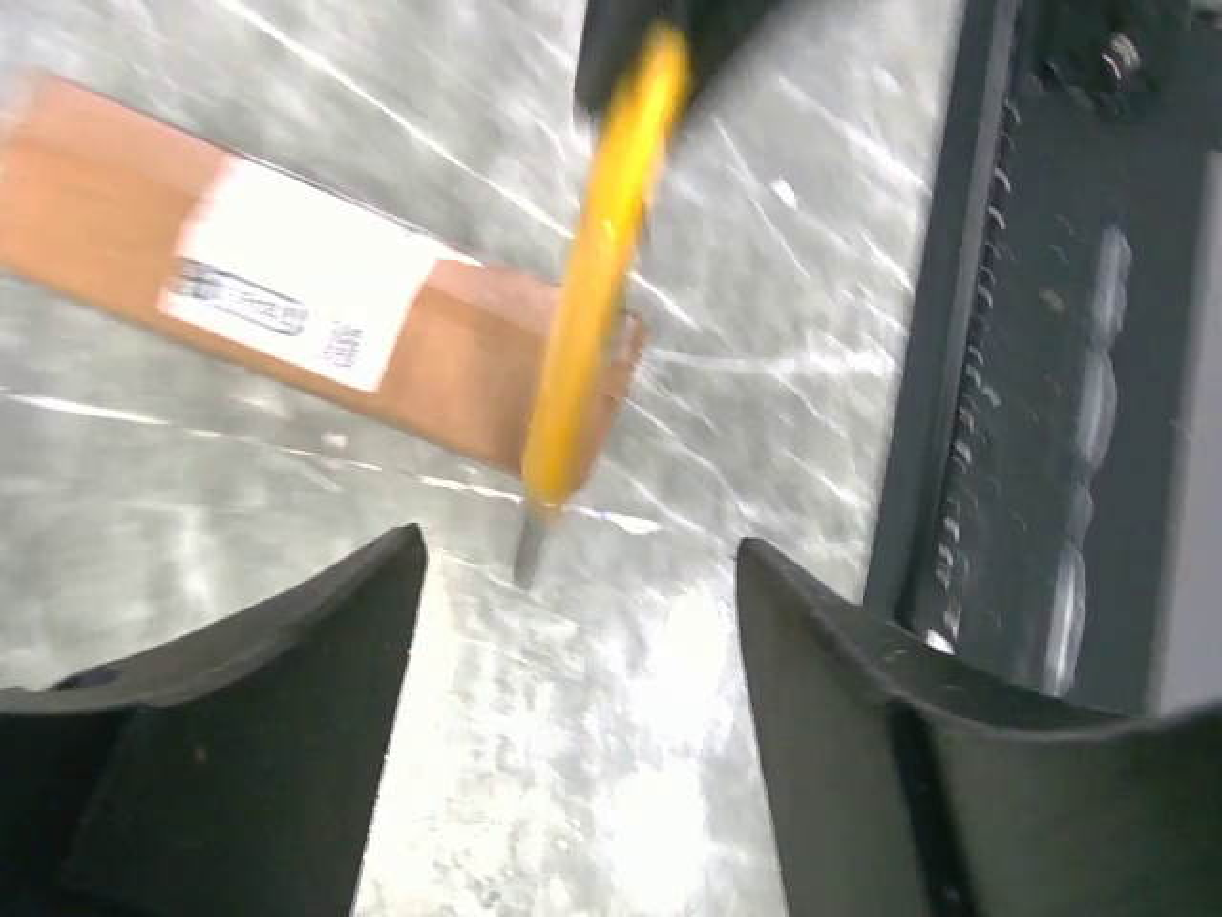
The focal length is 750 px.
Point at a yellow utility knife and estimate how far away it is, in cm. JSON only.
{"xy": [652, 96], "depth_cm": 14.3}
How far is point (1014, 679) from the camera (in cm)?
35.9
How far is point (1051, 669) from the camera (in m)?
0.360
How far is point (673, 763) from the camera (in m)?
0.344
